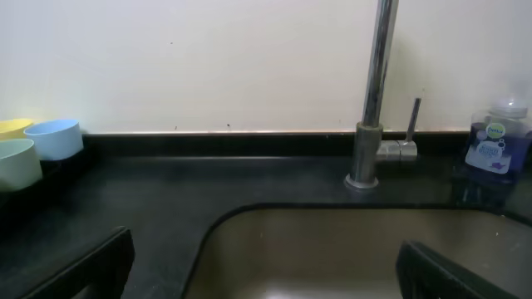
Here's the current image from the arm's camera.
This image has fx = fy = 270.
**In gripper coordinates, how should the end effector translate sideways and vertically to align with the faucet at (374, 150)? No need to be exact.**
16 centimetres right / 11 centimetres down.

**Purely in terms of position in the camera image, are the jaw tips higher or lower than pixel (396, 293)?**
Higher.

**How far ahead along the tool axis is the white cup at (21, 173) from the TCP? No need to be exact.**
24 centimetres.

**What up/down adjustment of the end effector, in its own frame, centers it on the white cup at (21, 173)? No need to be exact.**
13 centimetres down.

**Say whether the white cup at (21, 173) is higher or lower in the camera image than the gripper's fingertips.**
Higher.

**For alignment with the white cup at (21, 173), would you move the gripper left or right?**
Left.

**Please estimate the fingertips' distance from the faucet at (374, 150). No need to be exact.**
35 centimetres.

